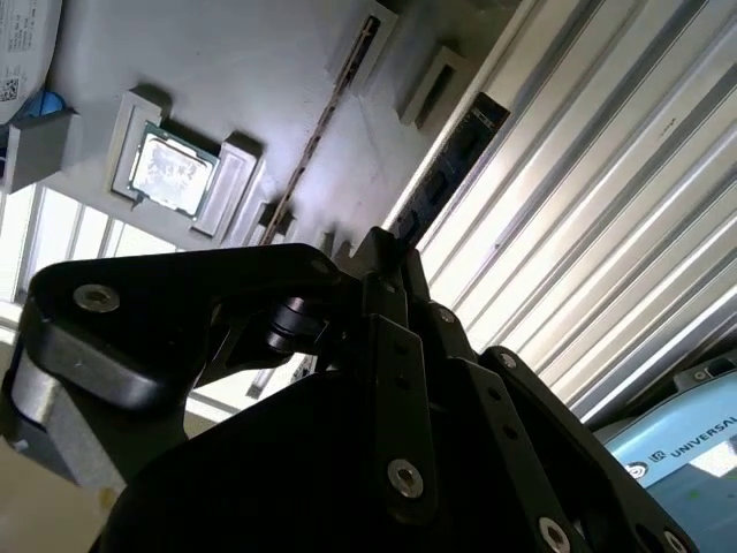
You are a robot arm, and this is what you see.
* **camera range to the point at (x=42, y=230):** 25.7 cm
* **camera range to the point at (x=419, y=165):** 23.2 cm
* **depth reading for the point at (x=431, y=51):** 20.4 cm
